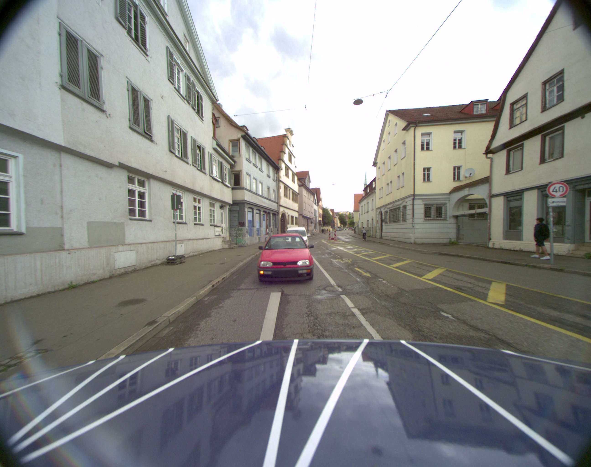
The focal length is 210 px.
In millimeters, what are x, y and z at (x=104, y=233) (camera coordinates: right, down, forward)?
(-5792, -64, 6245)

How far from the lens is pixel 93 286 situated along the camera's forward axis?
5.73 meters

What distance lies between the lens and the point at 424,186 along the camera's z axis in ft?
61.5

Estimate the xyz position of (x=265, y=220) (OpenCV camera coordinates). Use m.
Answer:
(-3.48, -1.76, 23.34)

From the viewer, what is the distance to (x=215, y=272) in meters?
7.88

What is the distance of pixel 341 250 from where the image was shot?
48.6ft

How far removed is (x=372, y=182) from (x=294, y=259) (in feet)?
117

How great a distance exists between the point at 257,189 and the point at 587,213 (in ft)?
68.7

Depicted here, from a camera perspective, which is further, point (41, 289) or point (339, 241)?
point (339, 241)

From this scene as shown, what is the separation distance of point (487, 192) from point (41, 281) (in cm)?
2199

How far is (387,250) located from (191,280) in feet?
42.0

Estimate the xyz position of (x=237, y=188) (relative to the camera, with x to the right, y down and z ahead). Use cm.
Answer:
(-510, -401, 1770)

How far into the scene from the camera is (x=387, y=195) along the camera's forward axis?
25572 millimetres

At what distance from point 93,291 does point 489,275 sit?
11.8m

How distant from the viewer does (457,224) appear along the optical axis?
1841 centimetres

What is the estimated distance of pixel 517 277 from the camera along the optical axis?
6574 mm

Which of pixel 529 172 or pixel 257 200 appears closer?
pixel 529 172

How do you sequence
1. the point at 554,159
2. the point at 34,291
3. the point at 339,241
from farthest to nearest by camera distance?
the point at 339,241, the point at 554,159, the point at 34,291

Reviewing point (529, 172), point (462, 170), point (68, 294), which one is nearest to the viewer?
point (68, 294)

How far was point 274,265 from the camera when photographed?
5635 mm

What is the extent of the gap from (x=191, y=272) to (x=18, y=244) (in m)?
4.12

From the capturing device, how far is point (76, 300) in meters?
4.76

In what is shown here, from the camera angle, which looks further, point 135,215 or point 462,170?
point 462,170
